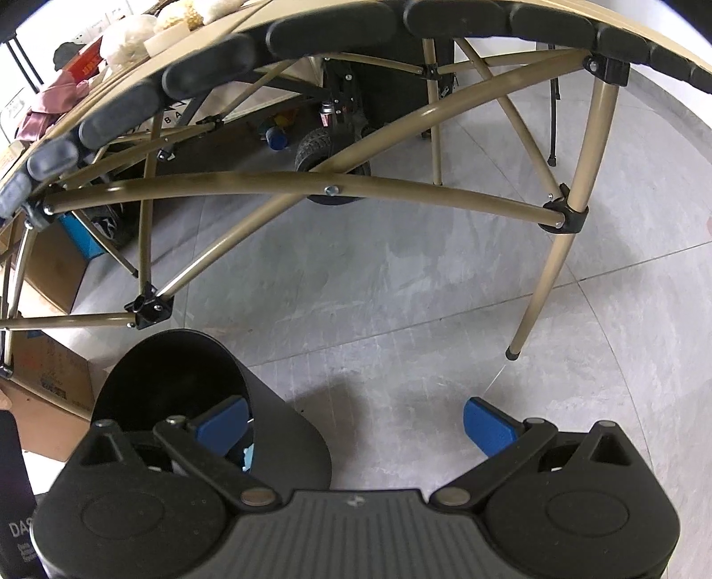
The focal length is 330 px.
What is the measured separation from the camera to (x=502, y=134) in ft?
2.679

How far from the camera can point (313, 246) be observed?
700mm

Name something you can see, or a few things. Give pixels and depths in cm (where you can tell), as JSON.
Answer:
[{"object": "tabletop", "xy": [215, 42]}, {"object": "folding table", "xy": [339, 189], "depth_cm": 19.1}]

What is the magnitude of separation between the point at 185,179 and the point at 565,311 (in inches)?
24.05

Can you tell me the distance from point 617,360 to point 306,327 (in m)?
0.586

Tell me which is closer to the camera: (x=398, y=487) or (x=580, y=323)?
(x=398, y=487)

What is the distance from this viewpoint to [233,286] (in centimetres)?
68.6

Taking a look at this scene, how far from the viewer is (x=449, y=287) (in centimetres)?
59.3

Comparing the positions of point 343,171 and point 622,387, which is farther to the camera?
point 622,387

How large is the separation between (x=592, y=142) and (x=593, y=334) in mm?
439

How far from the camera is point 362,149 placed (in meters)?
0.185

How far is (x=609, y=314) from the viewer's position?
1.651ft

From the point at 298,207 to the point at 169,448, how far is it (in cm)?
77.7

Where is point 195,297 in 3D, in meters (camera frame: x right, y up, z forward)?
(-0.374, 0.055, 0.694)

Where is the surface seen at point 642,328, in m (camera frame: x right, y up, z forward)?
(0.563, -0.014, 0.473)

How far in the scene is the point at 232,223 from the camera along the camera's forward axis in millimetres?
795

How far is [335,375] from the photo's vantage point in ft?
1.798

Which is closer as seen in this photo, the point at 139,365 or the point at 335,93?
the point at 139,365
